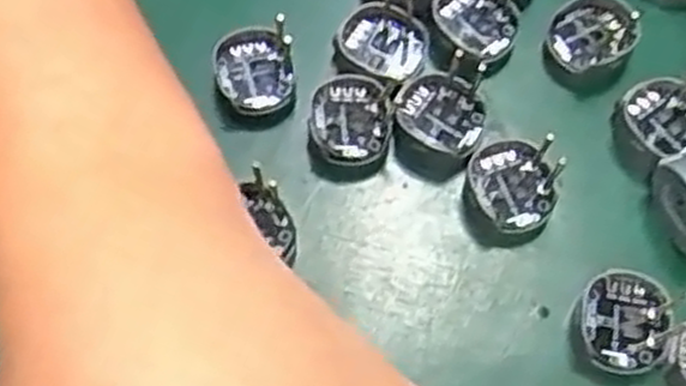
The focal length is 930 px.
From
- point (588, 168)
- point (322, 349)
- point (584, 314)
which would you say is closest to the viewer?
point (322, 349)

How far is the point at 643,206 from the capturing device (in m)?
0.28

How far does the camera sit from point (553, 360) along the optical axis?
26.4cm

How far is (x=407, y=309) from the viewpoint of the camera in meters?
0.27

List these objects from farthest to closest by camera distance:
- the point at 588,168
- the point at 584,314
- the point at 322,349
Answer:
the point at 588,168, the point at 584,314, the point at 322,349

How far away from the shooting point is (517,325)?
0.27 meters

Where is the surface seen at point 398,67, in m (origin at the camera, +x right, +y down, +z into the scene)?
(0.017, -0.039, 0.292)

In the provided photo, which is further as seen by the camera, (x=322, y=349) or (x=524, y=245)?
(x=524, y=245)

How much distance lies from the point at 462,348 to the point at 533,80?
0.09 meters

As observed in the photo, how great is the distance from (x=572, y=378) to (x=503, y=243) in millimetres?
43

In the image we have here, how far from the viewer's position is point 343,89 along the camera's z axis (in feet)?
0.93

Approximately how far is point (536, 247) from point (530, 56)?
6.6 centimetres

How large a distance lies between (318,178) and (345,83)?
30 millimetres

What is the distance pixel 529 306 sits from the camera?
0.876ft

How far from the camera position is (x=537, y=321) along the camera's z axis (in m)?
0.27

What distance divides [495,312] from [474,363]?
0.02 metres

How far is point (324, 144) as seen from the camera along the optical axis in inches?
10.85

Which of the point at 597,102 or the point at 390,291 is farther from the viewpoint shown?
the point at 597,102

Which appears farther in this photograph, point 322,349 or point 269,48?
point 269,48

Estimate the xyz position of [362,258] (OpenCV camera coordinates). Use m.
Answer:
(0.006, 0.019, 0.273)

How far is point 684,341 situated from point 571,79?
0.09 metres

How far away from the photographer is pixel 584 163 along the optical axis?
0.28 metres

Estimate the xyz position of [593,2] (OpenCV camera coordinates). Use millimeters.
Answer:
(81, -62, 302)
